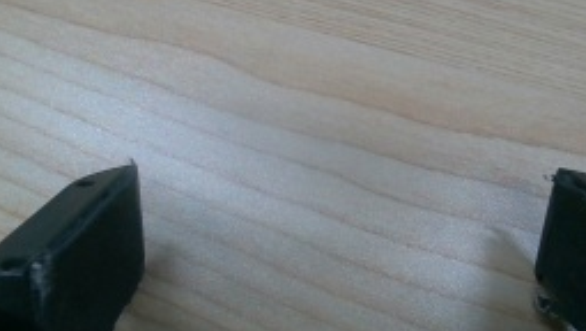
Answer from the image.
Check: point [145, 235] nearer than 2 inches to camera? Yes or no?
no

Camera distance of point [224, 302] (inches)? Digits only.
3.9

Give the range difference of point [247, 58] relative to point [469, 316]. (Unit: inches) Digits only.
1.2

